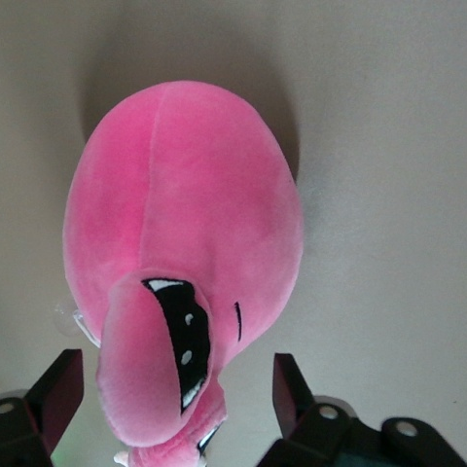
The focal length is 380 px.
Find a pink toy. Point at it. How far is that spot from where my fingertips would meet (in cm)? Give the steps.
Where the fingertips would meet: at (177, 380), depth ≈ 16.4 cm
Pink toy: at (184, 218), depth ≈ 15.5 cm
Forward = object depth - fingertip depth = 15.5 - 16.4 = -0.9 cm
Right of the fingertips ≈ 0.3 cm
Down from the fingertips ≈ -7.0 cm
Distance = sqrt(forward^2 + right^2 + down^2) = sqrt((-0.9)^2 + 0.3^2 + (-7.0)^2) = 7.1 cm
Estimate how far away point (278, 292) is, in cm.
19.5
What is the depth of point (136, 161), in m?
0.167
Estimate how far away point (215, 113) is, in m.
0.179
